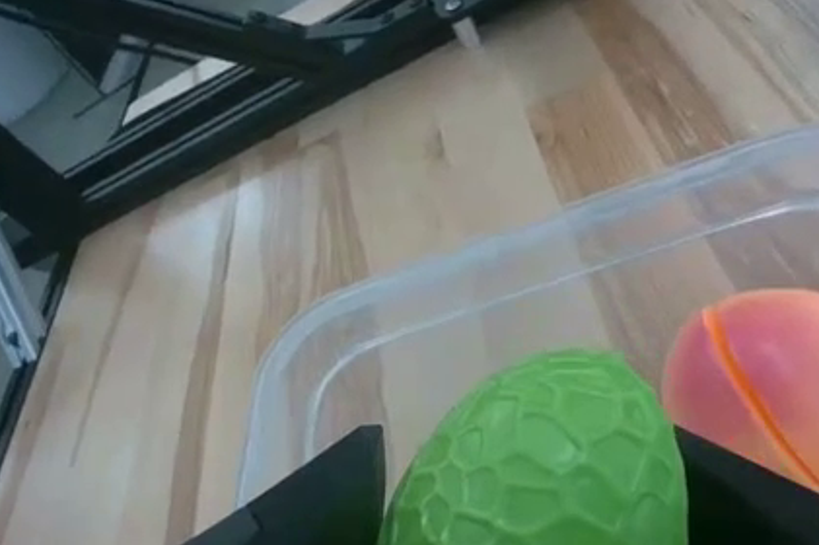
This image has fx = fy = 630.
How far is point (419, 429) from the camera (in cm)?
23.0
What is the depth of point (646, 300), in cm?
22.0
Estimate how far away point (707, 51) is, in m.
0.277
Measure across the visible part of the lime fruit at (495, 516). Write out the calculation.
Actual size: about 3.9 cm
Edge pixels: (386, 516), (687, 516)
Size in the image = 687 - 386 = 301 px
